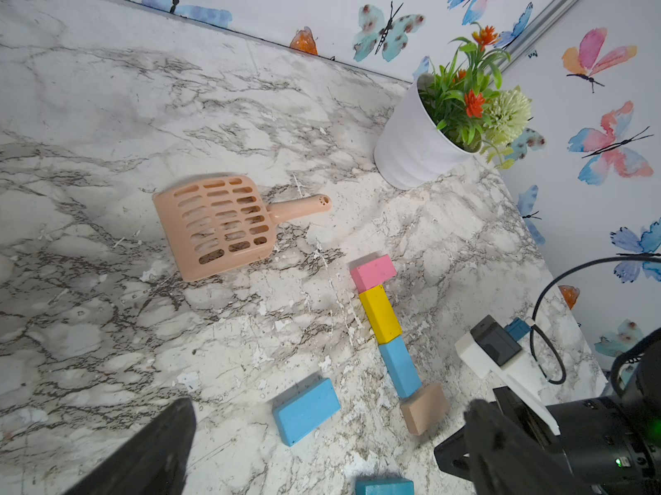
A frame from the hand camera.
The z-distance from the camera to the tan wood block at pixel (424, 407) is 30.8 cm.
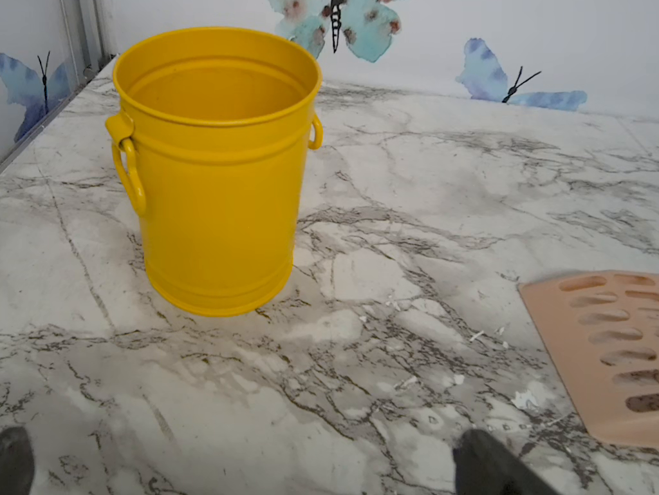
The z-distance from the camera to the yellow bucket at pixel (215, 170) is 17.3 cm.
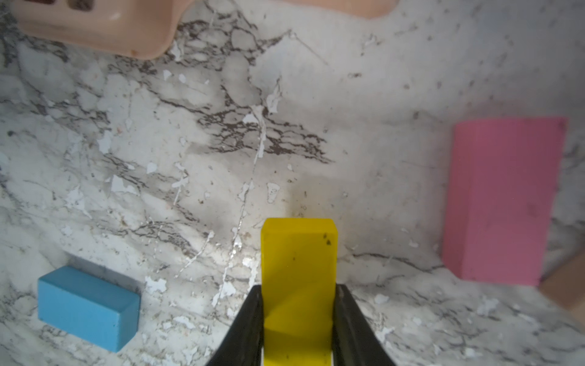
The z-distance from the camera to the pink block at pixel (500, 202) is 7.8 cm.
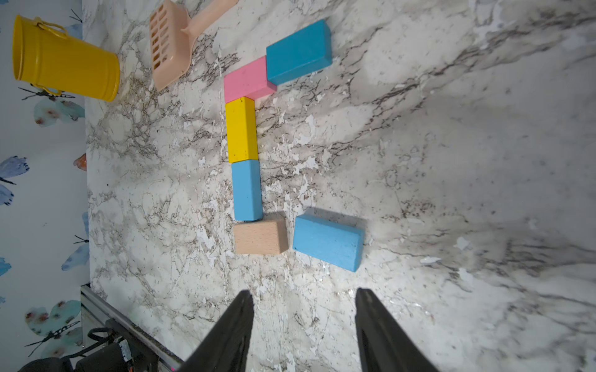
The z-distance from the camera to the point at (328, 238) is 16.8 cm.
